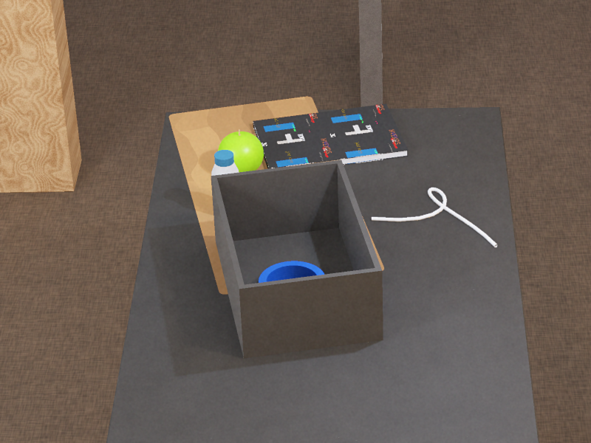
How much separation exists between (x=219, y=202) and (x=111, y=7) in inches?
101.87

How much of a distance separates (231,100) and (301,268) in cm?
204.7

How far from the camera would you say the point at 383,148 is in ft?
10.035

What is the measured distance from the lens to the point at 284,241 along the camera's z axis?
9.381ft

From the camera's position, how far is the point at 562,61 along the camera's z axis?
15.991ft

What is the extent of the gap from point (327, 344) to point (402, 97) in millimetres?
2181

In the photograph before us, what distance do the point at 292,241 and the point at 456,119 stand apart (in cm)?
45.1

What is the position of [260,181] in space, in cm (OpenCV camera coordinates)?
(-5.3, -6.1, 281.4)

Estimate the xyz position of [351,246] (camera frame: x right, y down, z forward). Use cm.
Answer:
(8.3, 3.8, 278.2)

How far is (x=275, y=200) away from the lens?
283.7 centimetres

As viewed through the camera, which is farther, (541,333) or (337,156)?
(541,333)

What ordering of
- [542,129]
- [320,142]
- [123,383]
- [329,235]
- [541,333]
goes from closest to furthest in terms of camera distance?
[123,383]
[329,235]
[320,142]
[541,333]
[542,129]

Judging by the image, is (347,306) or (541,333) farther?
(541,333)

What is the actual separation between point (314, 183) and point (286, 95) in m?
1.964

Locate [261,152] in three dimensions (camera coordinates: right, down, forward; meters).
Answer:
(-0.054, -0.111, 3.007)

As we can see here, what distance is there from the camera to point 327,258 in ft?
9.242

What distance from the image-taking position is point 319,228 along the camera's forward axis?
2.879 metres

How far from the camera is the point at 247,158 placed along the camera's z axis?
298.7cm

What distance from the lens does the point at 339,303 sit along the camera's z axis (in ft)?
8.522

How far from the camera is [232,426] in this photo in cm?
249.9

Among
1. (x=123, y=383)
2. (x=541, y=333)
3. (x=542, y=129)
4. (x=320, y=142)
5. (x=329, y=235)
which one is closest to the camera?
(x=123, y=383)

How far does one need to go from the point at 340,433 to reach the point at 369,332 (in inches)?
8.07

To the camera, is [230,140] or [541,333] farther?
[541,333]
